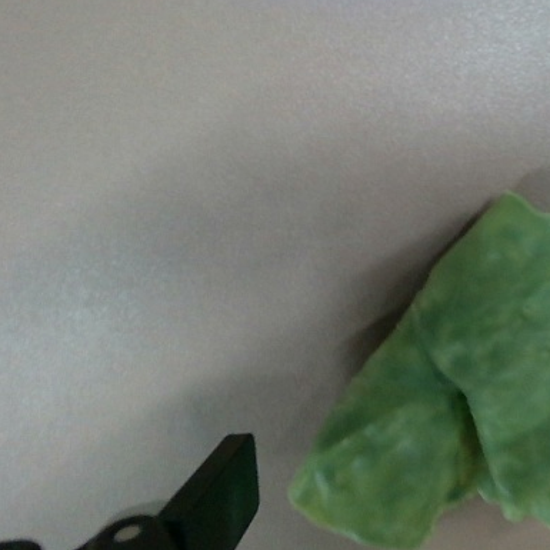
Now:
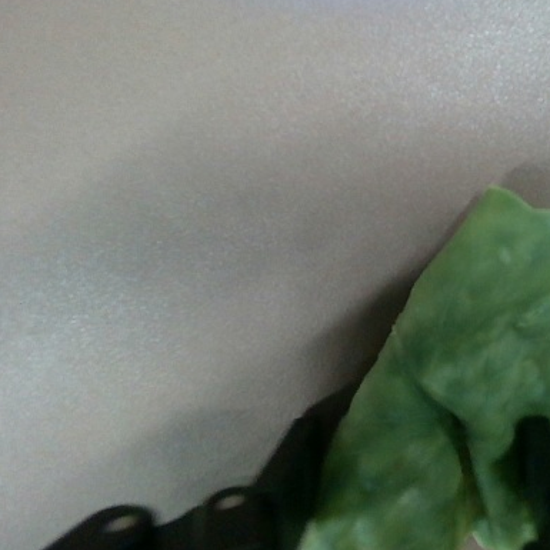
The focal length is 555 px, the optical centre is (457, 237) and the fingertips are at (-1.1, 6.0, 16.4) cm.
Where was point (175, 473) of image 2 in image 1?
[207, 429]
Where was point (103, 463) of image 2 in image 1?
[145, 419]
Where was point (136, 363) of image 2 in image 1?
[175, 333]
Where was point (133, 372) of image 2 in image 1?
[172, 340]
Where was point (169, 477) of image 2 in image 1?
[202, 433]
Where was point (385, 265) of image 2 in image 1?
[390, 248]
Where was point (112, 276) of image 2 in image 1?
[155, 257]
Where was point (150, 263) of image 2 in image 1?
[188, 246]
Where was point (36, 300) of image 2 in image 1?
[90, 277]
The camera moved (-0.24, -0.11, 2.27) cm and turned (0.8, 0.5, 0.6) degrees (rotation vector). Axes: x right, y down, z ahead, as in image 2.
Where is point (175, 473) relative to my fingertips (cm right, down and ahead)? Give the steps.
In image 1: (207, 429)
Lens distortion: small
Corrected for the turn = (207, 429) rotated by (-0.8, -0.5, -0.6) degrees = (202, 441)
Parallax in y = 441 − 473 = -32 px
Pixels from centre = 441 − 237 = 204 px
Depth = (focal length × move down − pixels from centre × move ahead) ÷ parallax = (555 × (-0.11) − 204 × 2.27) ÷ (-32) = (-61.05 − 463.08) ÷ (-32) = -524.13 ÷ (-32) = 16.4 cm
Right of the camera ≈ -8.5 cm
Down from the camera ≈ 7.1 cm
Offset = (right, down, depth) − fingertips = (-8.5, 7.1, 16.4) − (-1.1, 6.0, 16.4) = (-7.4, 1.1, 0.0) cm
Would the fingertips close on that exact spot? no
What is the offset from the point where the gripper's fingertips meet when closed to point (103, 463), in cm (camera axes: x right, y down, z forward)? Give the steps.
In image 1: (145, 419)
Lens distortion: small
Corrected for the turn = (145, 419) rotated by (-0.8, -0.5, -0.6) degrees = (139, 432)
Parallax in x = 139 − 103 = 36 px
Pixels from centre = 139 − 457 = -318 px
Depth = (focal length × move right − pixels from centre × move ahead) ÷ parallax = (555 × (-0.24) − (-318) × 2.27) ÷ 36 = (-133.2 − (-721.86)) ÷ 36 = 588.66 ÷ 36 = 16.4 cm
Right of the camera ≈ -10.6 cm
Down from the camera ≈ 6.8 cm
Offset = (right, down, depth) − fingertips = (-10.6, 6.8, 16.4) − (-1.1, 6.0, 16.4) = (-9.5, 0.8, 0.0) cm
Would the fingertips close on that exact spot? no
